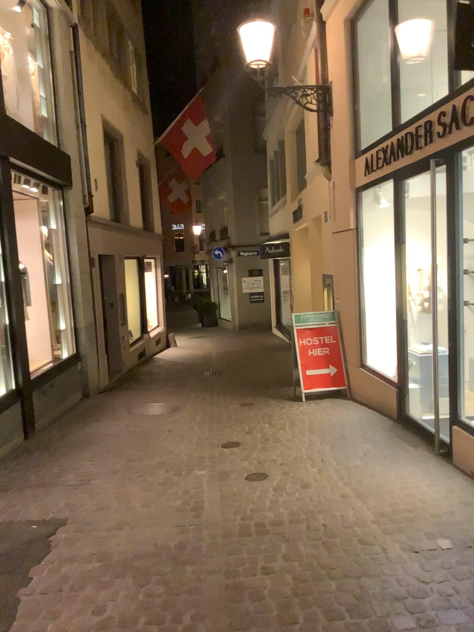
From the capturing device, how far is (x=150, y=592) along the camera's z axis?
106 inches

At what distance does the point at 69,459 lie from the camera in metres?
4.88

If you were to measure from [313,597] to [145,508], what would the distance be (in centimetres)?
152

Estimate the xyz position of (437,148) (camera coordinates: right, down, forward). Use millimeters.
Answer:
(1615, -1293, 4215)

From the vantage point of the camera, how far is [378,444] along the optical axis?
15.4 ft

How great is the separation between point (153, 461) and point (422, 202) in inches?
128

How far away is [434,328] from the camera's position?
14.0ft

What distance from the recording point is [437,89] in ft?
13.9

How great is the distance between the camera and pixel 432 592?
101 inches

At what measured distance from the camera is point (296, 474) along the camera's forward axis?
423 cm

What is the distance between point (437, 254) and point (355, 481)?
1885mm

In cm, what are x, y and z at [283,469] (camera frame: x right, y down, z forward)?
(40, 133, 437)

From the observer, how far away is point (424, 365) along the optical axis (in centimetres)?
447

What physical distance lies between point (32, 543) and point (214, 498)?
4.13ft

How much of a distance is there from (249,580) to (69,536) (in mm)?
1259

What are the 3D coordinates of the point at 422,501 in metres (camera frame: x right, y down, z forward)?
(1.26, 1.30, 3.56)

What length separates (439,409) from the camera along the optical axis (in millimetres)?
4273
